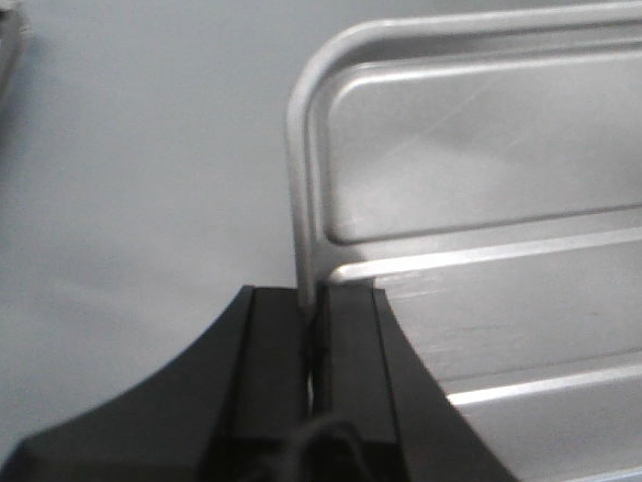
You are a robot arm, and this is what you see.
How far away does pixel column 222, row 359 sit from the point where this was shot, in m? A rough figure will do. 0.09 m
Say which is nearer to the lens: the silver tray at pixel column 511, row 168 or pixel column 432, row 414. Pixel column 432, row 414
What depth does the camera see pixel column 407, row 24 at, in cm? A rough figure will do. 11 cm
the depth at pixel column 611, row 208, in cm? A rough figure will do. 14 cm
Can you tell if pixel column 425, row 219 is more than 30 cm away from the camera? No
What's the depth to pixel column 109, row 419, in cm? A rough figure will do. 7 cm
